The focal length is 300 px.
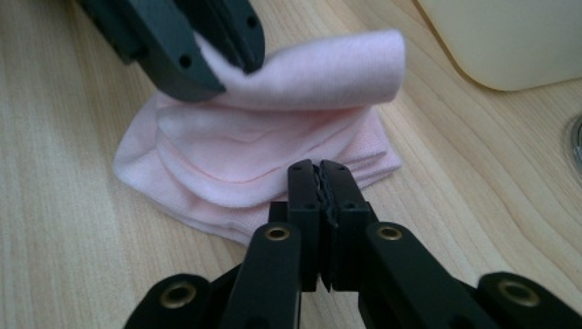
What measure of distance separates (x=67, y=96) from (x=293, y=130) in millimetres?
95

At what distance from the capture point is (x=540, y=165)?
0.140 metres

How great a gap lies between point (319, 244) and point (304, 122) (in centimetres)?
4.2

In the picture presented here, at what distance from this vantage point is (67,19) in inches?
5.33

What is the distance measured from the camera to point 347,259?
65 mm

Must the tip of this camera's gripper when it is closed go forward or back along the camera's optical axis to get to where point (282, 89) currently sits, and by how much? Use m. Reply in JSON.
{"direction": "back", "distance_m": 0.029}

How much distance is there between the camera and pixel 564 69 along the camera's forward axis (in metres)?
0.143

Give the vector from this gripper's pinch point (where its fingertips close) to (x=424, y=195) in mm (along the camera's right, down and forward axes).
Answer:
(48, 6, 13)

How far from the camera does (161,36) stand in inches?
2.63

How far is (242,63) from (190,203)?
1.92 inches

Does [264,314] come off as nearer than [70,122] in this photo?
Yes

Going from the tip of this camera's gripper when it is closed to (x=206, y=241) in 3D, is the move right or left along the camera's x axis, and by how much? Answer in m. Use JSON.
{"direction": "left", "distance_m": 0.038}

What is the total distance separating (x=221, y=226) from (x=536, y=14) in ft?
0.474

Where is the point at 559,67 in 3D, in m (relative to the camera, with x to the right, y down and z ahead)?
(0.126, -0.045, 0.140)

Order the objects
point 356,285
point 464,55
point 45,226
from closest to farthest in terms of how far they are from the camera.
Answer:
point 356,285
point 45,226
point 464,55

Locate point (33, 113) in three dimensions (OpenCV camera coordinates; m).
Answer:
(-0.100, -0.020, 0.115)

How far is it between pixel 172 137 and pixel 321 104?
0.048 m

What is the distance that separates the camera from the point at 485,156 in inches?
5.41

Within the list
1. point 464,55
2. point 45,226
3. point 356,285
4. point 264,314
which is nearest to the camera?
point 264,314

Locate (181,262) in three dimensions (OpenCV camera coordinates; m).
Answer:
(-0.037, 0.034, 0.101)

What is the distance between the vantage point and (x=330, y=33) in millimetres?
155

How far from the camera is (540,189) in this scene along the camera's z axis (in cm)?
13.4

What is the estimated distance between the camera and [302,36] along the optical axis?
0.499 feet

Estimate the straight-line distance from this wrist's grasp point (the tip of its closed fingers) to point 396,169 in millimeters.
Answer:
39

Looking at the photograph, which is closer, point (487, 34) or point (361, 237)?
point (361, 237)

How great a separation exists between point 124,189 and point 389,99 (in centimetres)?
9.7

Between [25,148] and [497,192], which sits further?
[497,192]
